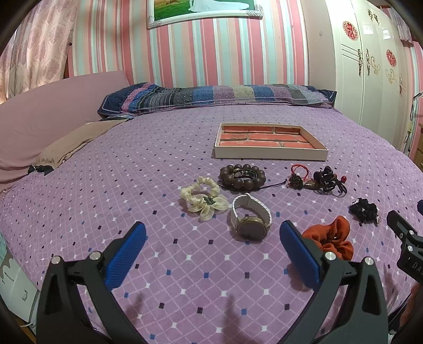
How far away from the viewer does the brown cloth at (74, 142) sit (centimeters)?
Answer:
70.2
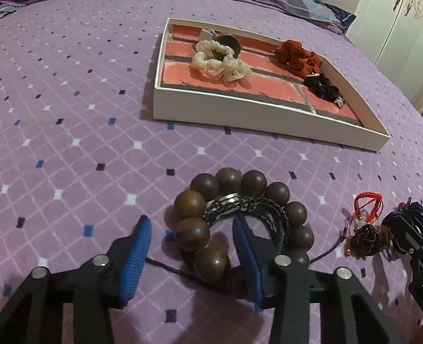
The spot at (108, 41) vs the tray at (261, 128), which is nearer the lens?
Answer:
tray at (261, 128)
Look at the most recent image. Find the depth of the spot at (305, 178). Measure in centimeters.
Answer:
18.8
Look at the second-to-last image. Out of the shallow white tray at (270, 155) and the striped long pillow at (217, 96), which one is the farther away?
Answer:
striped long pillow
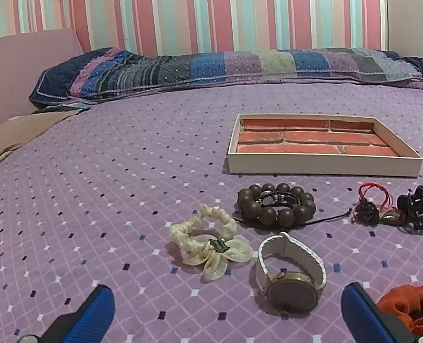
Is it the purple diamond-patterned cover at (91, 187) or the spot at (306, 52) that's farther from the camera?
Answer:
spot at (306, 52)
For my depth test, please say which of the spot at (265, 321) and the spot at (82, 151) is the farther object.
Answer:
spot at (82, 151)
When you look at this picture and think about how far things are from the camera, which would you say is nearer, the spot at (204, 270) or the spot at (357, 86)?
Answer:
spot at (204, 270)
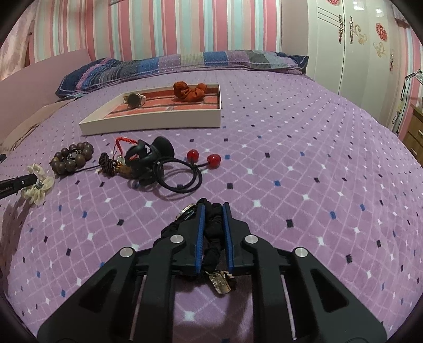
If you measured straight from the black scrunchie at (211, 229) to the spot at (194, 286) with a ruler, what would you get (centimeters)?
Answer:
4.7
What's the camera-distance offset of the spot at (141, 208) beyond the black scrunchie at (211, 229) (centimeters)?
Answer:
5.5
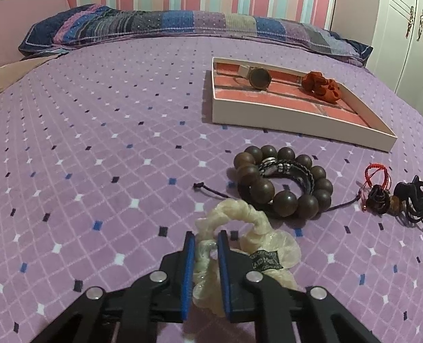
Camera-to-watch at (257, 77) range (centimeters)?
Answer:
35.6
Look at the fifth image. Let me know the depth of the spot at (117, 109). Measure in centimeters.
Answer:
28.6
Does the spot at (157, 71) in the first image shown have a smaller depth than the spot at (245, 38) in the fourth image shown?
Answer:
No.
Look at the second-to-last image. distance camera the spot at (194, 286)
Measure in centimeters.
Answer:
9.3
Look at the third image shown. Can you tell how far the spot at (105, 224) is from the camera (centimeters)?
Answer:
33.7
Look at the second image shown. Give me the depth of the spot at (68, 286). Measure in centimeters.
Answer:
5.5
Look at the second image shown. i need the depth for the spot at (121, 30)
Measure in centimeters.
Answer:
31.0
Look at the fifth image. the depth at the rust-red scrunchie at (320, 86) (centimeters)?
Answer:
37.5
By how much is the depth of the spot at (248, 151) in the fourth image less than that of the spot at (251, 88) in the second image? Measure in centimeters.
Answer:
4.2
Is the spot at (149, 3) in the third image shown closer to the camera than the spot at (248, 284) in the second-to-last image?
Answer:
No.
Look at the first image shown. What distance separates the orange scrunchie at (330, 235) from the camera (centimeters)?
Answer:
17.0
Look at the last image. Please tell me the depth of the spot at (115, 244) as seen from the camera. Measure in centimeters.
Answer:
13.2
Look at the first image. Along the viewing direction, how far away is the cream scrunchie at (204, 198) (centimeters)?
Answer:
27.0
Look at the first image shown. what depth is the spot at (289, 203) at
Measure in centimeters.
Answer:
27.0
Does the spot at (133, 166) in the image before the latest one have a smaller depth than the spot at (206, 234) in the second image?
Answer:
No.
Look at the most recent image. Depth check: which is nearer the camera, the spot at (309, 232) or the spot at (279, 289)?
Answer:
spot at (279, 289)
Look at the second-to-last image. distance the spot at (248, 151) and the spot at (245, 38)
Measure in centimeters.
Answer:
174.1
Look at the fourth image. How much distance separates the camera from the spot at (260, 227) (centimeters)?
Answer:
12.8
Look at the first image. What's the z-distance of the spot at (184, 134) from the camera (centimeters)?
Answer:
64.7
